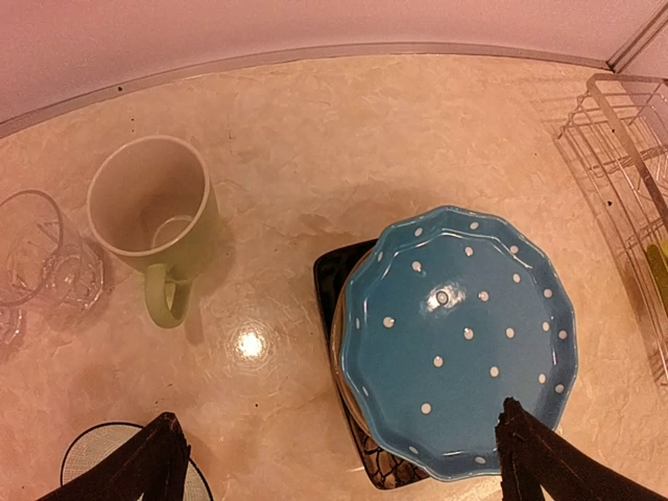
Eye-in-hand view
Suppose the image were accidentally flipped top-to-bottom. On which side of centre would the pale green ceramic mug then be, right or left?
Left.
If the gripper is at the image centre, which way, left or right, must it move in the image to get away from the pale green ceramic mug?
Right.
